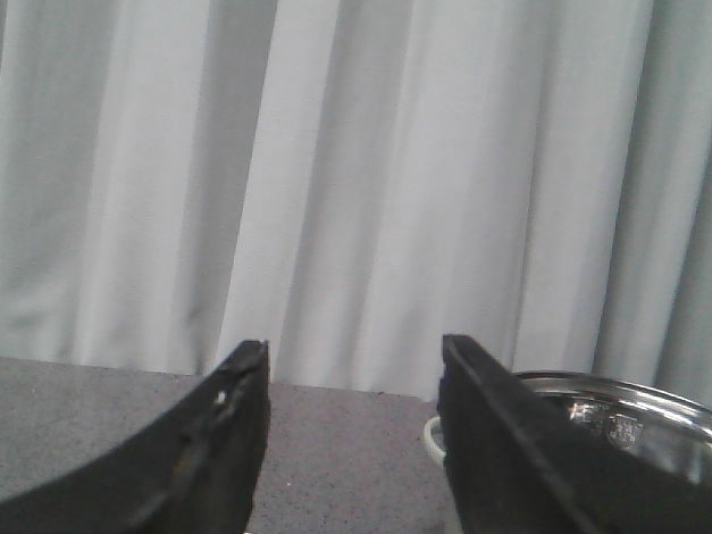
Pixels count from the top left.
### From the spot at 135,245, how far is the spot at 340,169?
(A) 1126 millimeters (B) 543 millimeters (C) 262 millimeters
(C) 262 millimeters

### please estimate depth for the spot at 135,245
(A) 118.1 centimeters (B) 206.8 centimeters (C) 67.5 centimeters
(C) 67.5 centimeters

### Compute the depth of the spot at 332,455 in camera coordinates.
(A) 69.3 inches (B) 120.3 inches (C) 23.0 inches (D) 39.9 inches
(C) 23.0 inches

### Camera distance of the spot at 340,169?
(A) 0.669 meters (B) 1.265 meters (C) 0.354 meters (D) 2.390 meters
(A) 0.669 meters

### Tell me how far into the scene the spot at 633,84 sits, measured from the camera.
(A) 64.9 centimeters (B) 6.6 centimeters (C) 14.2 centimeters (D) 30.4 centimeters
(A) 64.9 centimeters

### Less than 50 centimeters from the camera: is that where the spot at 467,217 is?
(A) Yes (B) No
(B) No

